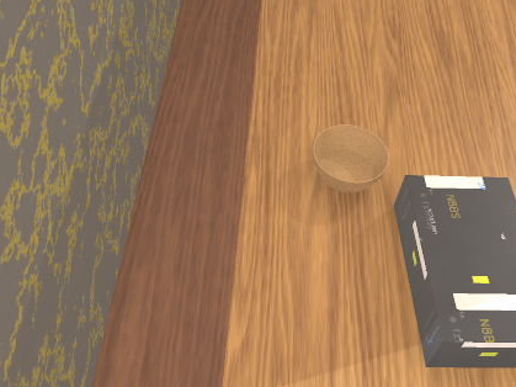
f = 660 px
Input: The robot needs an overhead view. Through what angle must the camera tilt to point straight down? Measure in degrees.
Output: 37°.
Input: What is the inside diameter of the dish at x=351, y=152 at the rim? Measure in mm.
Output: 81 millimeters.
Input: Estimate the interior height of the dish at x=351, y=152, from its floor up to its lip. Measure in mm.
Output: 30 millimeters.
